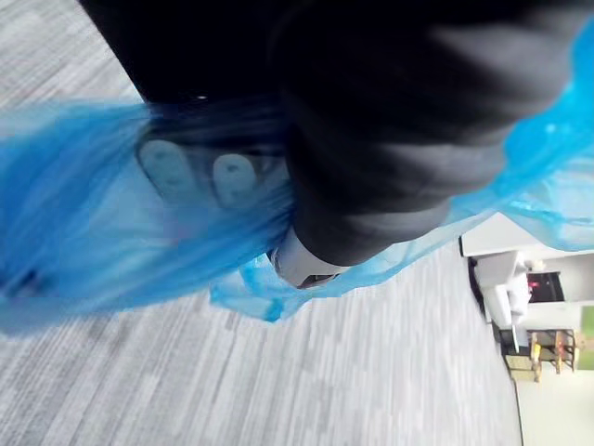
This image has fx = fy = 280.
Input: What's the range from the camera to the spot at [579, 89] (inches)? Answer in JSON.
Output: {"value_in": 3.8}
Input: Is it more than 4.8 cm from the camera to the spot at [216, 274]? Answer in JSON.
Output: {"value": true}
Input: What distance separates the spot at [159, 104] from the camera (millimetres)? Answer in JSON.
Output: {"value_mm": 72}
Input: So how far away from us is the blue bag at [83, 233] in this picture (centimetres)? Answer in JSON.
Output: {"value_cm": 8.5}
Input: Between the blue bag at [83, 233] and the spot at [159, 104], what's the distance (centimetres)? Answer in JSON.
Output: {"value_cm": 4.7}
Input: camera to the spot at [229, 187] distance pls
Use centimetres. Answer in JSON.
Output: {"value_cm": 8.5}
